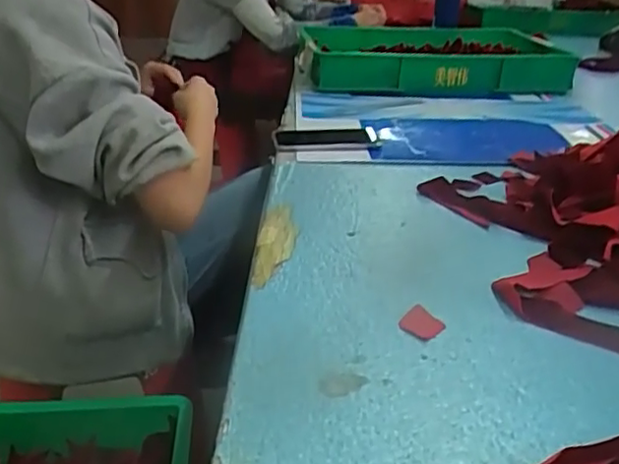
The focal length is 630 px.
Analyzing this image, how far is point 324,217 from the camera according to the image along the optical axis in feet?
2.33

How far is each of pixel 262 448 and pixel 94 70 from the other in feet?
1.48

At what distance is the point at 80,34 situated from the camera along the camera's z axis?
67.0cm

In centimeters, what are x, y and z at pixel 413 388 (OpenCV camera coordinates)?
(7.5, 11.2, 44.7)

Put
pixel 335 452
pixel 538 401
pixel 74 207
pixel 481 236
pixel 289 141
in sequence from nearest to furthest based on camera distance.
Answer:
1. pixel 335 452
2. pixel 538 401
3. pixel 481 236
4. pixel 74 207
5. pixel 289 141

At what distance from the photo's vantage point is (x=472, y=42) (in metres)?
1.29

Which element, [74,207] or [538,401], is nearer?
[538,401]

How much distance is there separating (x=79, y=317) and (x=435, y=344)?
1.660 ft

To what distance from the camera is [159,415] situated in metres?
0.66

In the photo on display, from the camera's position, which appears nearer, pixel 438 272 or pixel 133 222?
pixel 438 272

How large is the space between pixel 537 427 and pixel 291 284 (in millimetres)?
245

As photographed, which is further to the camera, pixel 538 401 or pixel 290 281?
pixel 290 281

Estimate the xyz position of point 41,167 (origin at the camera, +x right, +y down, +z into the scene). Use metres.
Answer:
(-0.291, -0.070, 0.679)

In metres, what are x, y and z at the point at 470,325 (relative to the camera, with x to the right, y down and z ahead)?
(0.133, 0.078, 0.517)

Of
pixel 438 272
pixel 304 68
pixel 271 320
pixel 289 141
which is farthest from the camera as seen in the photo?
pixel 304 68

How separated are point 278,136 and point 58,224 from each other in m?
0.34

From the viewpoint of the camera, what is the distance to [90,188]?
0.70m

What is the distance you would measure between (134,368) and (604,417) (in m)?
0.64

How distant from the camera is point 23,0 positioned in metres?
0.68

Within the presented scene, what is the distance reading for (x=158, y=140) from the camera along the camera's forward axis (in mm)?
688

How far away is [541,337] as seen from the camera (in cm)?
50.9

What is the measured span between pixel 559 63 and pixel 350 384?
0.98m

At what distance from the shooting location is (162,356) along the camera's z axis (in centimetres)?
90.0
